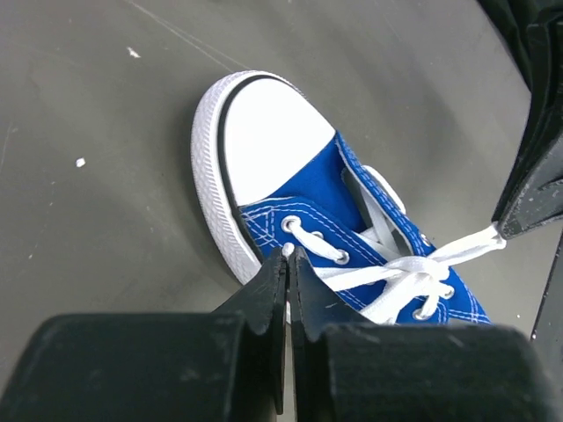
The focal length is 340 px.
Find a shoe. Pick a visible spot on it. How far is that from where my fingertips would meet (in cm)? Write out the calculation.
Where the fingertips would meet: pixel (288, 255), depth ≈ 14.9 cm
Shoe: pixel (282, 182), depth ≈ 16.1 cm
Ahead = object depth − fingertip depth = 16.1 − 14.9 = 1.2 cm
Right of the fingertips ≈ -0.2 cm
Down from the fingertips ≈ -3.3 cm
Distance = √(ahead² + right² + down²) = √(1.2² + (-0.2)² + (-3.3)²) = 3.5 cm
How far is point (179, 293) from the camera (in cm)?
17.1
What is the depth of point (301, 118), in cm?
16.9
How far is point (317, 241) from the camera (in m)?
0.17
